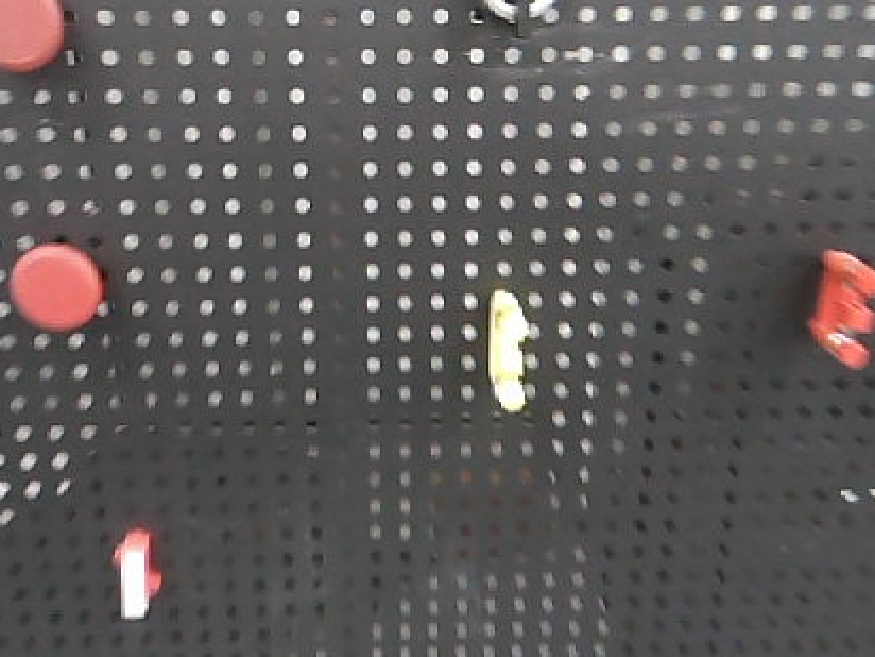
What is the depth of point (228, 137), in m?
0.472
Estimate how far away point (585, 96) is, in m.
0.474
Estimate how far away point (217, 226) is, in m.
0.487
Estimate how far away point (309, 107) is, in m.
0.468
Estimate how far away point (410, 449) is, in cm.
54.7
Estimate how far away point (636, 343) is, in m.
0.525
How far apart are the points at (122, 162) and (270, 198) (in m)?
0.069
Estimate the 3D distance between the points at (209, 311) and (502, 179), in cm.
15.3
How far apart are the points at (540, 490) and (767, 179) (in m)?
0.189
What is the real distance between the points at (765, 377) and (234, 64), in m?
0.302
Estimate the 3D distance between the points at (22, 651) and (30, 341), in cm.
18.6
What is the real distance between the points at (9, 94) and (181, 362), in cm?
14.0
